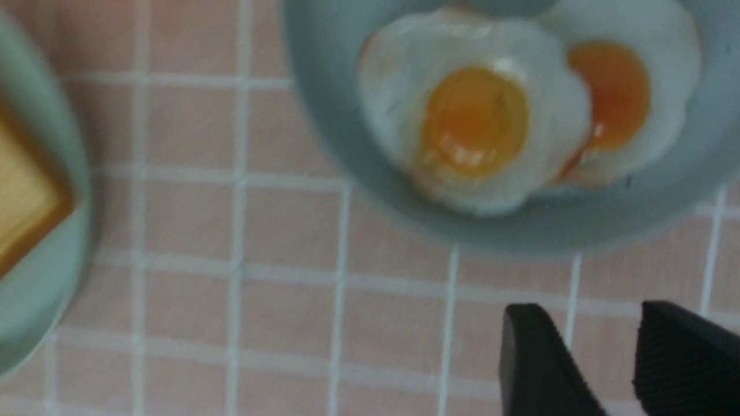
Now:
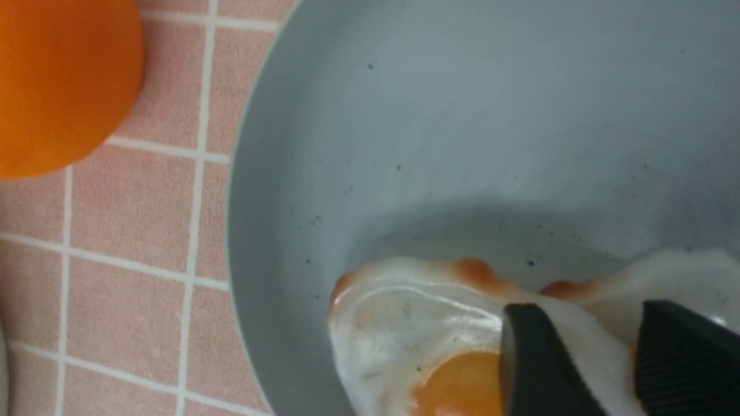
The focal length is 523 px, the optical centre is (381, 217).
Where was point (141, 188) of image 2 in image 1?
[200, 17]
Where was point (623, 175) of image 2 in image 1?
out of view
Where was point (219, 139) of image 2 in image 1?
out of view
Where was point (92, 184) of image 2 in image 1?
[159, 21]
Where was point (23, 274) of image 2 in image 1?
[104, 106]
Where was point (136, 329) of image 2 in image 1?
[203, 135]
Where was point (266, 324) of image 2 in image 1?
[313, 89]
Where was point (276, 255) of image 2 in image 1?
[314, 43]
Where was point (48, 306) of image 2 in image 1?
[127, 129]
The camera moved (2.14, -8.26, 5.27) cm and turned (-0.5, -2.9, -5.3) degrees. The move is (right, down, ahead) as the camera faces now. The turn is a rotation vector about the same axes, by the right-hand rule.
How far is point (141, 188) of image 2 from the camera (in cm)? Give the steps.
Same point in image 1: (200, 17)
Lens distortion: small
With the camera's turn undone = (200, 17) rotated by (0.5, 2.9, 5.3) degrees = (248, 0)
Disparity in y = 0 - 188 = -188 px
Pixels from centre = 0 - 217 = -217 px
Depth = (focal length * move down - pixels from centre * move ahead) / disparity = (523 * (-8.26) - (-217) * 5.27) / (-188) = (-4319.98 - (-1143.59)) / (-188) = -3176.39 / (-188) = 16.9 cm
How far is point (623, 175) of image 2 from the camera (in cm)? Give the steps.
Same point in image 1: out of view, so can't triangulate
Depth: about 13.3 cm
